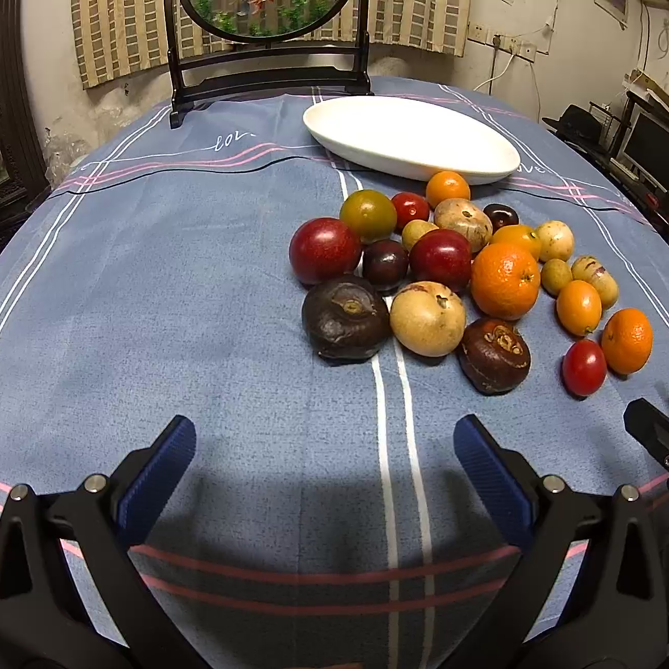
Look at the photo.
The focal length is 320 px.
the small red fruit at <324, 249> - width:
0.04 metres.
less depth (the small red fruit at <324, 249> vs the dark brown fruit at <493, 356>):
The dark brown fruit.
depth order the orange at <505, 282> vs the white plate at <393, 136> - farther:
The white plate.
